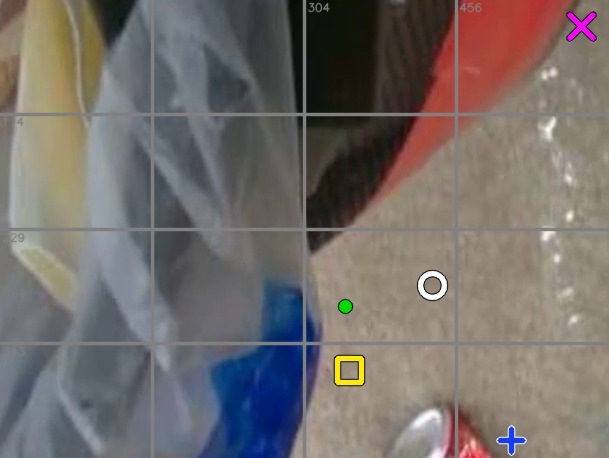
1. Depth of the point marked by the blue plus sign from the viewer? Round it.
0.54 metres.
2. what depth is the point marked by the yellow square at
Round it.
0.58 metres.
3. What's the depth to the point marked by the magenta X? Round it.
0.42 metres.
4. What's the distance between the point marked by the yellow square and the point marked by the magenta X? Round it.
0.26 metres.
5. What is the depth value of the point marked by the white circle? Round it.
0.52 metres.
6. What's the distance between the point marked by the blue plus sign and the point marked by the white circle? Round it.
0.10 metres.
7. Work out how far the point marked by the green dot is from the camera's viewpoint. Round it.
0.56 metres.
